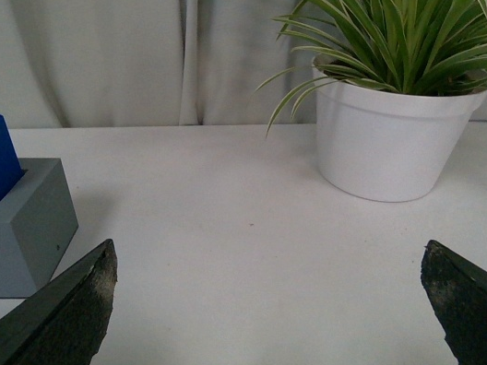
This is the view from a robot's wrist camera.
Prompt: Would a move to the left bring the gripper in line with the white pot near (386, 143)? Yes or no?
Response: No

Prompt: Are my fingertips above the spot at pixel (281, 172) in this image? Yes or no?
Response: No

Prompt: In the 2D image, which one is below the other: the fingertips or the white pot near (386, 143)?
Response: The fingertips

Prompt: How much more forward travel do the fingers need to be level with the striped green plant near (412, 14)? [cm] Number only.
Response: 27.7

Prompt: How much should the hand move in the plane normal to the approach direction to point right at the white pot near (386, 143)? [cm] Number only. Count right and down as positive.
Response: (14.5, 9.4)

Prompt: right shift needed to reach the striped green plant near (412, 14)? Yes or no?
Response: Yes

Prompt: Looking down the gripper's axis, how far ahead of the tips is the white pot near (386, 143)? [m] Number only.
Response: 0.253

